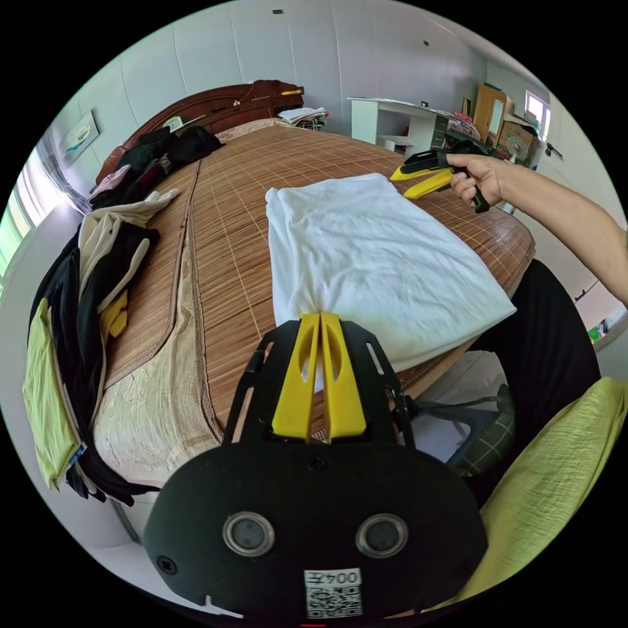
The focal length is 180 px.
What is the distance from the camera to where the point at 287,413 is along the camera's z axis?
0.07 meters

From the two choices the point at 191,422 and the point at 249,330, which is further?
the point at 249,330

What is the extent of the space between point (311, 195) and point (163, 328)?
33.7 cm

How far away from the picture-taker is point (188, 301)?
0.23m

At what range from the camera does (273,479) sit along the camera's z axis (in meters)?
0.04

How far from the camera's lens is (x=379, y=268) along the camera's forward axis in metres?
0.20

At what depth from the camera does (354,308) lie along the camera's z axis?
17.9cm

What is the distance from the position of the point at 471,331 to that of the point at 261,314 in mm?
227

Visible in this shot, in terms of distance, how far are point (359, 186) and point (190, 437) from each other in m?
0.45

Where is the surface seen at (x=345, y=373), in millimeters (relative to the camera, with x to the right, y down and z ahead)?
(13, 24, 81)

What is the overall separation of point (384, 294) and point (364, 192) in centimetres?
23.9

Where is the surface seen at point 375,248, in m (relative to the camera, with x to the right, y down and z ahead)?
(0.078, -0.094, 0.224)

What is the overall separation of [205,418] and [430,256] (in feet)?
1.02

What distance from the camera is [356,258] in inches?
8.57

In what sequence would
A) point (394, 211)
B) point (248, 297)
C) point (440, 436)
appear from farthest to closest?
point (440, 436) → point (394, 211) → point (248, 297)

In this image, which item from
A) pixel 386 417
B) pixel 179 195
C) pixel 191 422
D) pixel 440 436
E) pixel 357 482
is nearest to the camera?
pixel 357 482

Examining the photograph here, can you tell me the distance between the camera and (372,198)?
29.0cm

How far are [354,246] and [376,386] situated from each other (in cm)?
20.0

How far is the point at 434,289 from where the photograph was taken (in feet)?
0.60

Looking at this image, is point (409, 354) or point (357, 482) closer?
point (357, 482)

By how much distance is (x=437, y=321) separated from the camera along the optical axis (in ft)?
0.53

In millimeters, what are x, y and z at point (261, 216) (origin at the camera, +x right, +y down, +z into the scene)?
(-105, -198, 313)

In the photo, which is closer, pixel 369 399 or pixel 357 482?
pixel 357 482
